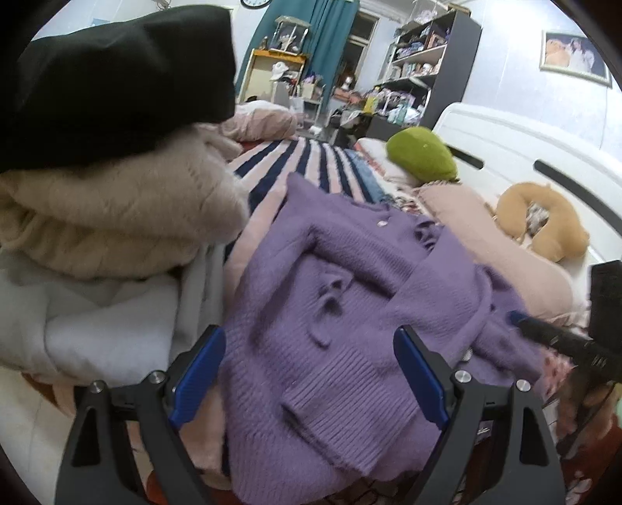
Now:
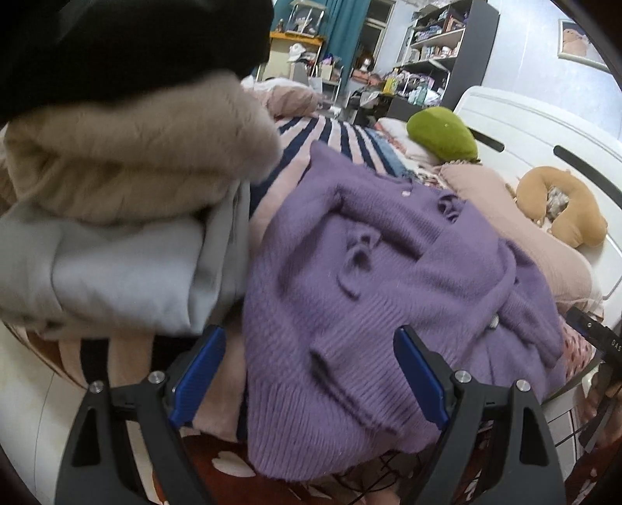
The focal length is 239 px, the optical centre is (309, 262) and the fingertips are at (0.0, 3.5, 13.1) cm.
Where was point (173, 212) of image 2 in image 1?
[148, 272]
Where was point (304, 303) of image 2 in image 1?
[276, 355]
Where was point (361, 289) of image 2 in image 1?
[331, 337]
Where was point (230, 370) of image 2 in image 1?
[212, 417]
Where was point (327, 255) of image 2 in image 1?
[299, 302]
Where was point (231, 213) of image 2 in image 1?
[204, 269]
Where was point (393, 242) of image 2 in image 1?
[365, 282]
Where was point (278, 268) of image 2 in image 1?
[250, 326]
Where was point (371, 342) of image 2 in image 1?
[338, 392]
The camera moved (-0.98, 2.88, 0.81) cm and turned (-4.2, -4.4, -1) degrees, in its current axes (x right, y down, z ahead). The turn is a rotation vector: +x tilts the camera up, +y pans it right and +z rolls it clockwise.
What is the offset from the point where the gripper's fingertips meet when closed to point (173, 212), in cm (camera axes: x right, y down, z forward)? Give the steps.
Match in image 1: (148, 272)
Lens distortion: too large to triangulate
Estimated depth: about 14.3 cm
Right of the camera: about -9.4 cm
Down from the camera: about -3.5 cm
From the fingertips = (right, down, depth) - fingertips = (-9.4, -3.5, 14.3) - (0.0, 3.5, 13.1) = (-9.4, -7.0, 1.2) cm
Between the fingers? no
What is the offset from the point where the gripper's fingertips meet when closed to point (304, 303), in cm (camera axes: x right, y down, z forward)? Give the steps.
Match in image 1: (276, 355)
Lens distortion: too large to triangulate
Estimated depth: about 16.7 cm
Right of the camera = (x - centre x) * depth / focal length = (304 - 309) * 16.7 / 239 = -0.3 cm
Down from the camera = (y - centre y) * depth / focal length = (303 - 262) * 16.7 / 239 = 2.9 cm
From the fingertips = (right, down, depth) - fingertips = (-0.3, 2.9, 16.7) - (0.0, 3.5, 13.1) = (-0.3, -0.6, 3.6) cm
Between the fingers? no
